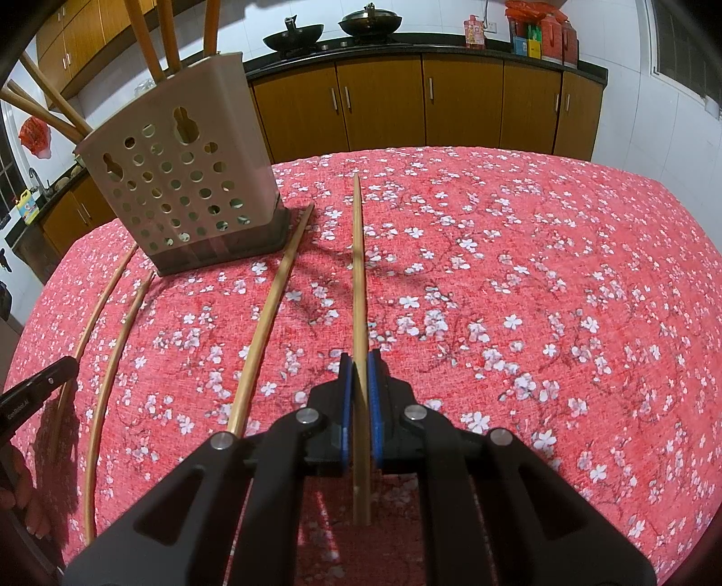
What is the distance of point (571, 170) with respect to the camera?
0.25 meters

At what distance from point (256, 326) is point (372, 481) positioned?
0.346ft

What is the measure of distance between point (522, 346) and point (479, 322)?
27 millimetres

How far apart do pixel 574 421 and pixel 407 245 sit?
14.7 cm

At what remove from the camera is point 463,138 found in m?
1.16

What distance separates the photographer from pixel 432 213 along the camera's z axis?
202 millimetres

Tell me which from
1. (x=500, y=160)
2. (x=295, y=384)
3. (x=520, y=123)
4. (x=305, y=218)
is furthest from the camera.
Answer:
(x=520, y=123)

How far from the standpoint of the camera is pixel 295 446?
6.3 cm

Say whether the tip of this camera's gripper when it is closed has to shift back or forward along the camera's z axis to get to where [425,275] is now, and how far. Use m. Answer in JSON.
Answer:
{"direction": "forward", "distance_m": 0.034}

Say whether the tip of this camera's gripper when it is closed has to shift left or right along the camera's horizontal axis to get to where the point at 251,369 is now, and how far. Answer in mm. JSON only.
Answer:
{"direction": "left", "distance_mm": 56}

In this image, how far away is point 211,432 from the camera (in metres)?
0.11

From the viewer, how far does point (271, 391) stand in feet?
0.41

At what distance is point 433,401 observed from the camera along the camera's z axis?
0.374 ft

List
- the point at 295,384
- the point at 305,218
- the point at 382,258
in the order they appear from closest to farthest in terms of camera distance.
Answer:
the point at 295,384
the point at 382,258
the point at 305,218

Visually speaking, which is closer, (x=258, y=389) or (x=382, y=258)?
(x=258, y=389)

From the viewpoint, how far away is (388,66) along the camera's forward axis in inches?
35.18

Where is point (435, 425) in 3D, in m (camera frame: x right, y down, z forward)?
(0.021, 0.037, 0.071)

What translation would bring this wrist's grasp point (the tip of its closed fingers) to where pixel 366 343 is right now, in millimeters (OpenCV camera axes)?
(2, -12, 6)

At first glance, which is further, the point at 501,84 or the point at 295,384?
the point at 501,84

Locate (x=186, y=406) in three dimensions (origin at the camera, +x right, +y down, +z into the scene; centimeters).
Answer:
(-9.6, 6.2, 12.3)

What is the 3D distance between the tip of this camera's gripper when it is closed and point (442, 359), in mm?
39

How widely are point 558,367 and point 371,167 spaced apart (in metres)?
0.24

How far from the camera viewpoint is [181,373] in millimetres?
136

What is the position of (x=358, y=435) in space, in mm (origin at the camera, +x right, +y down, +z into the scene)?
(-1, 59, 105)

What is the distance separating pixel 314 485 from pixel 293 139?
1.35 m

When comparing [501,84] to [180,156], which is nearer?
[180,156]

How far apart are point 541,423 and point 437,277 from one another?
10.1 cm
